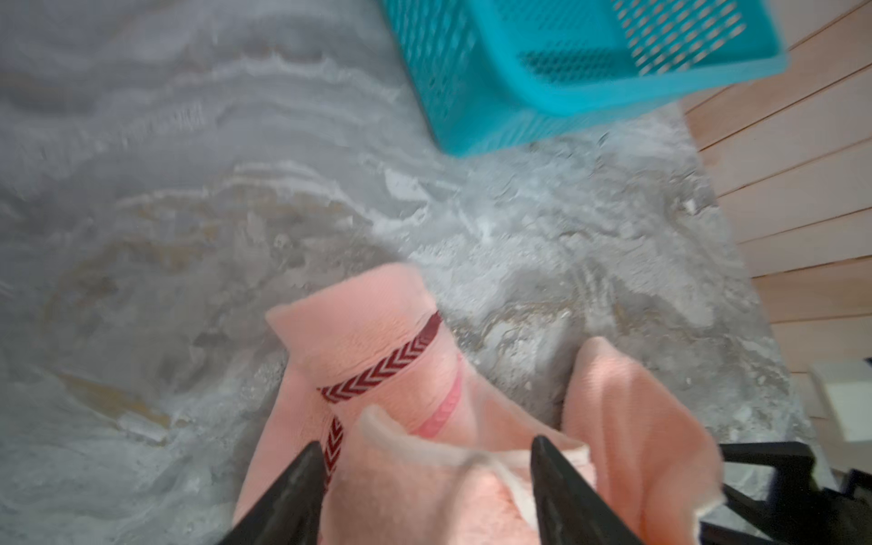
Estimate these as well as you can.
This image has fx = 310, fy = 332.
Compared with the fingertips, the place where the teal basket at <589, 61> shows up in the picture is higher.
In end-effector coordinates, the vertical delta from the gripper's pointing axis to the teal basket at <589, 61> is 13.7 centimeters up.
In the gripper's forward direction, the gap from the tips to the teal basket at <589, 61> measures 32.7 centimeters.
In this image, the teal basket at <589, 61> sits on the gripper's right.
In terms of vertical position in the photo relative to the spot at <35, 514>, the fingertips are further up.
